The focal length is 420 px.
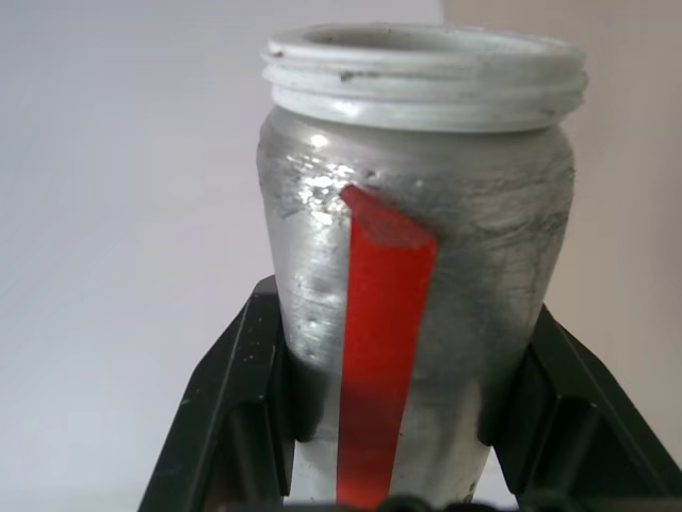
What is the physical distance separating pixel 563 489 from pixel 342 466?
0.035 meters

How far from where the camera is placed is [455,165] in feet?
0.171

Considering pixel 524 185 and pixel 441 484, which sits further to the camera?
pixel 441 484

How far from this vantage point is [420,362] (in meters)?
0.058

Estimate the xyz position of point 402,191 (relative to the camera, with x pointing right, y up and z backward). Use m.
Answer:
(0.008, 0.008, -0.053)

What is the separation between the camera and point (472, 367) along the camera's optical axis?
0.199ft

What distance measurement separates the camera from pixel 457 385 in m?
0.062

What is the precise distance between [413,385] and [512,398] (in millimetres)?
22

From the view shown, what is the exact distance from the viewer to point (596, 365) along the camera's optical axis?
6.6 centimetres

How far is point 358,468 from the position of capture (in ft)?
0.234

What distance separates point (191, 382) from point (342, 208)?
0.115ft

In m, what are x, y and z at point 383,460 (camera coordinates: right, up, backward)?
(0.007, -0.034, -0.070)

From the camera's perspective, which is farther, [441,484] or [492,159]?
[441,484]

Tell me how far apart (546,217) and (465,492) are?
0.059m

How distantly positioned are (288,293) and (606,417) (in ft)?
0.160

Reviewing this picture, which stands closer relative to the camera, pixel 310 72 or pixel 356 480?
pixel 310 72

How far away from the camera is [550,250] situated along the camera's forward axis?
5.9cm

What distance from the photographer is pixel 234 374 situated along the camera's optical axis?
0.203 feet

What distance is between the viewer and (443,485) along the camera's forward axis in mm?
77

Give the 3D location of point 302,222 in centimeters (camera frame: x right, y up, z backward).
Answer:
(-0.5, 0.5, -5.7)
